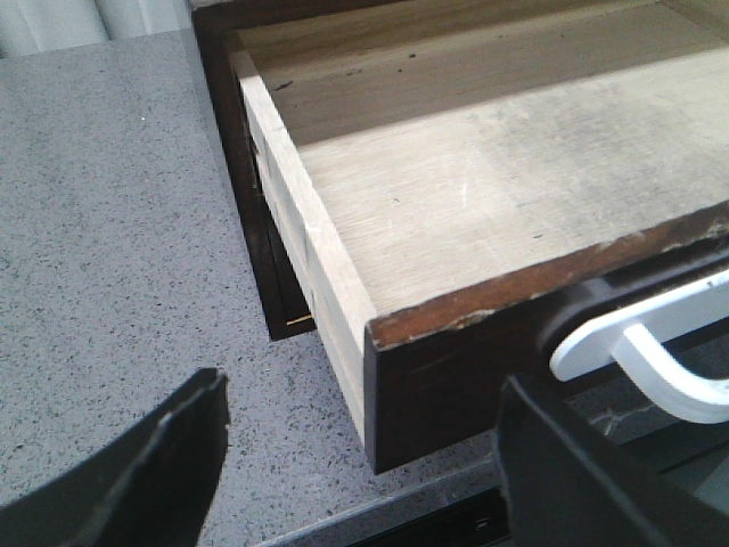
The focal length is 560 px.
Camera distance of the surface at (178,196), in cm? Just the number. 46.6
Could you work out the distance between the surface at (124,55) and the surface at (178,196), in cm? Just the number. 28.3
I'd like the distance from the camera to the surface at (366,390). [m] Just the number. 0.155
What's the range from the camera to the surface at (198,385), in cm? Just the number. 10.0
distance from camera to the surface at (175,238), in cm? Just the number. 43.0
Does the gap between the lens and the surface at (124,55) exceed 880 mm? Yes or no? no
